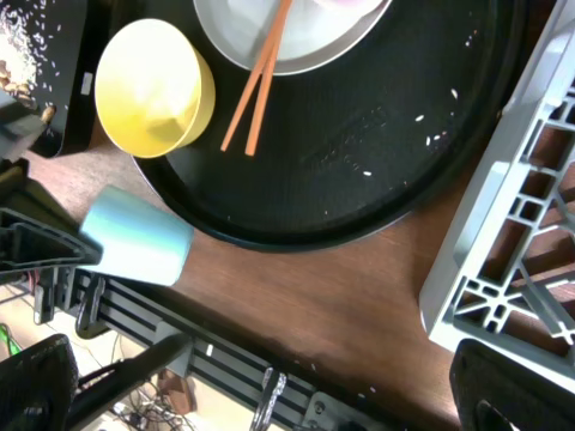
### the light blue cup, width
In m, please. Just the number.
0.095

